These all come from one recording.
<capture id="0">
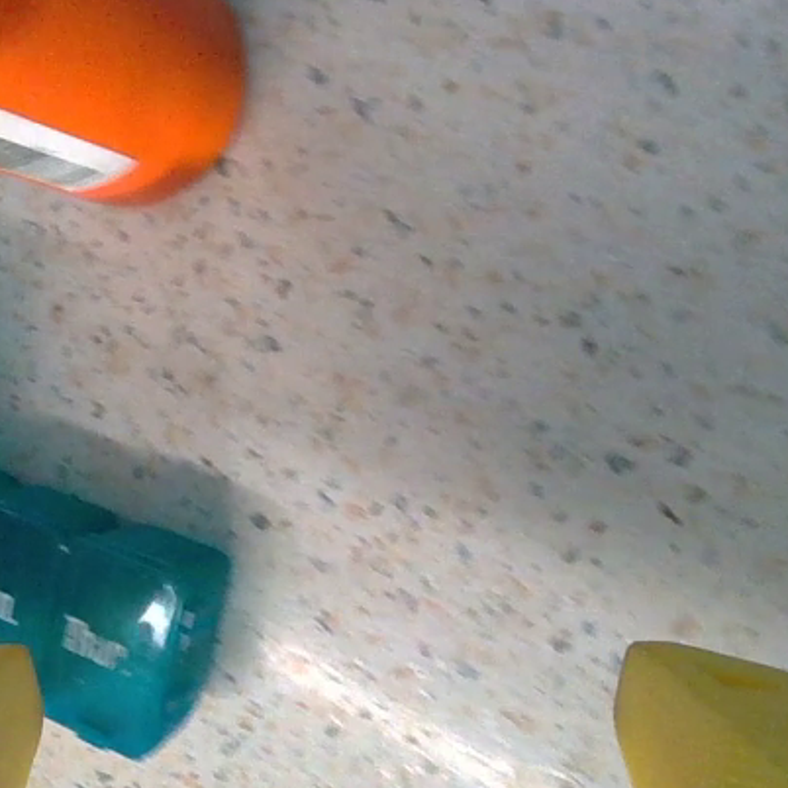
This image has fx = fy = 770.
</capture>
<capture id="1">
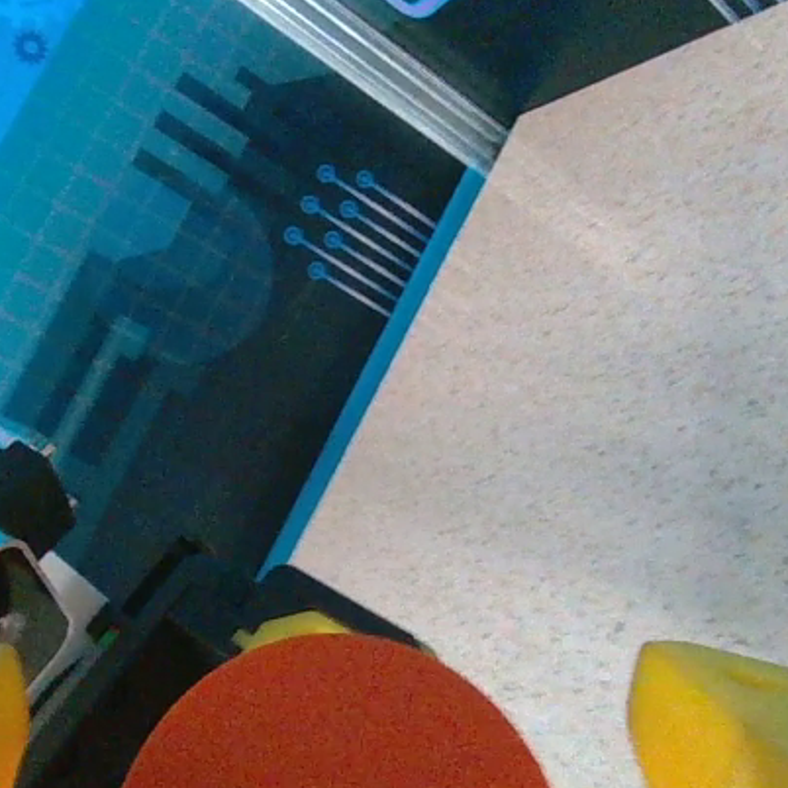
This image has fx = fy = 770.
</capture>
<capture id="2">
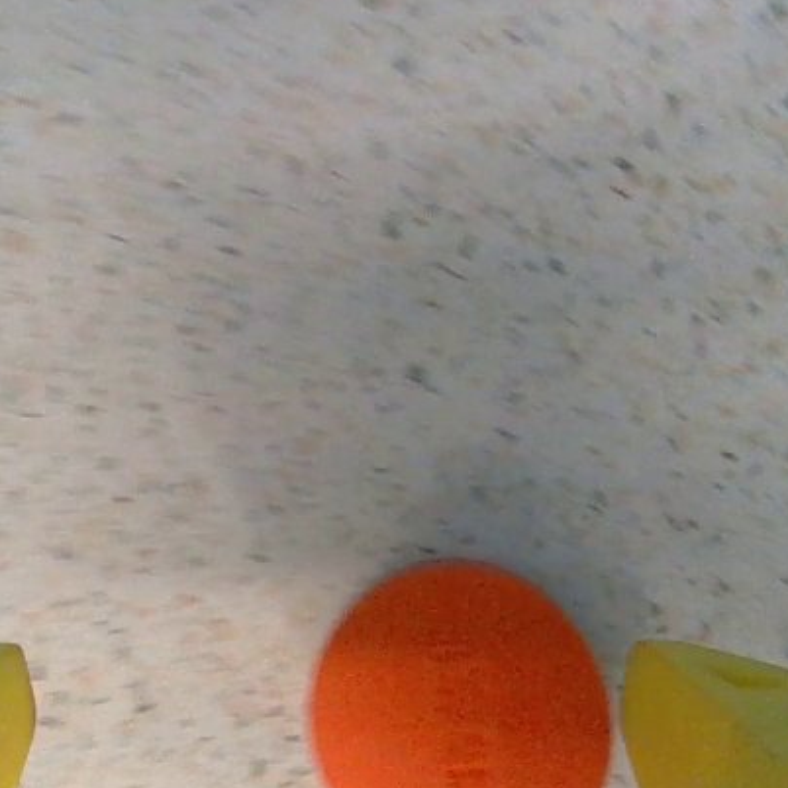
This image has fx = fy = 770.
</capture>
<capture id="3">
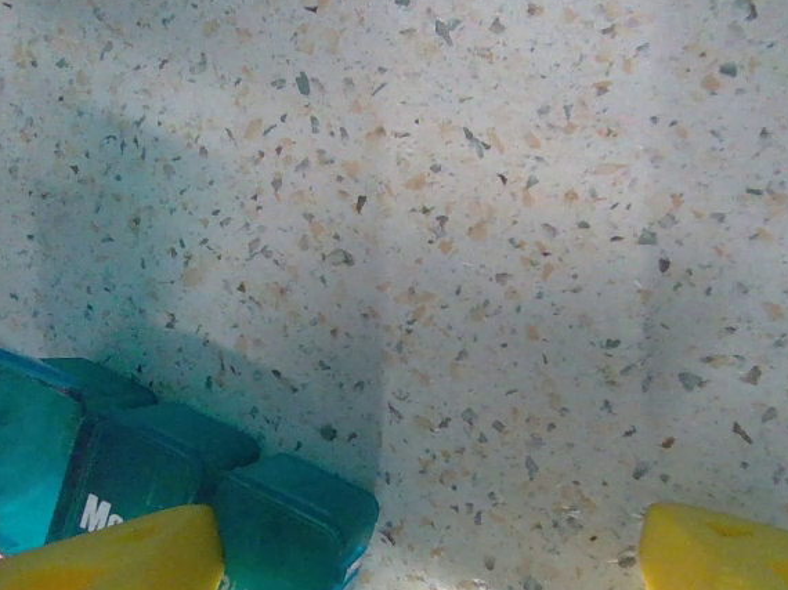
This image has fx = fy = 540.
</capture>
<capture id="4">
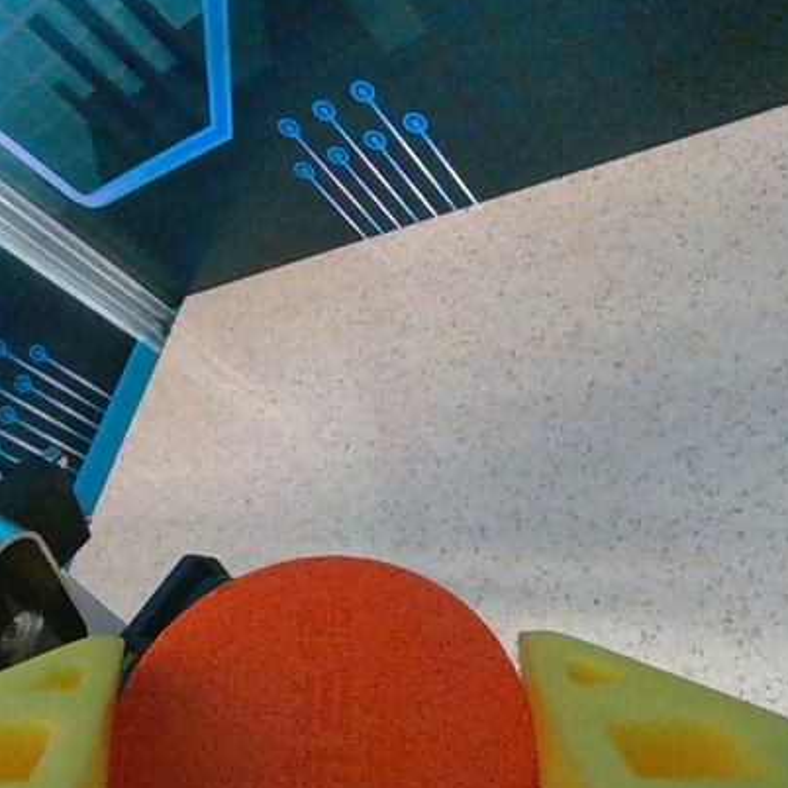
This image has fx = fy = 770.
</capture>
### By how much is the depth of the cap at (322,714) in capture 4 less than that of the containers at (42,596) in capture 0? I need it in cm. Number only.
7.5

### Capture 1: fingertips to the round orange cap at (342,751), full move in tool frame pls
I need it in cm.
right: 0.2 / down: 0.2 / back: 0.8

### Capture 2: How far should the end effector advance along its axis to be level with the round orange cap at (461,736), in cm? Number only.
2.1

